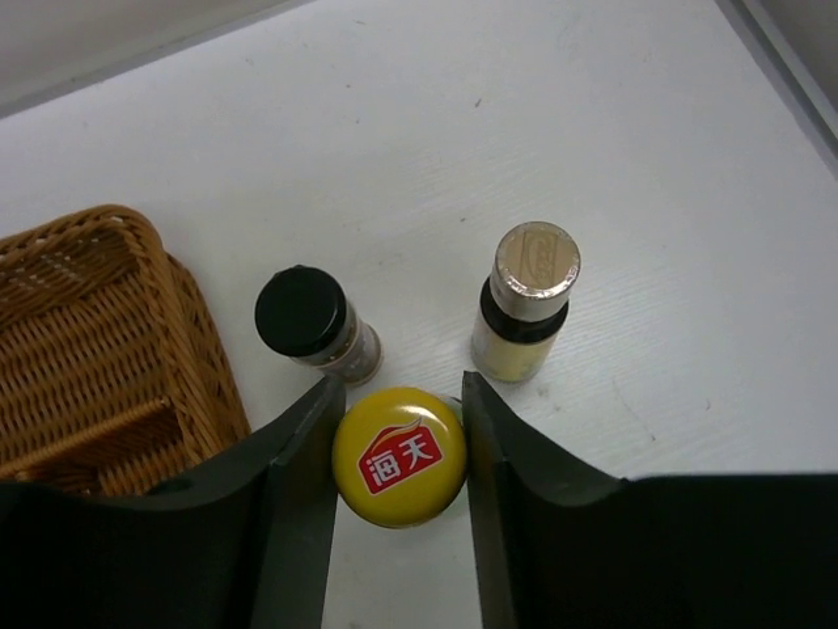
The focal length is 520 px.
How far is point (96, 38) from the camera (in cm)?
39.9
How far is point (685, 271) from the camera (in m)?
0.32
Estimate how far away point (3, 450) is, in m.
0.32
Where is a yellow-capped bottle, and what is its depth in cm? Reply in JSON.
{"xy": [400, 459], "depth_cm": 11.4}
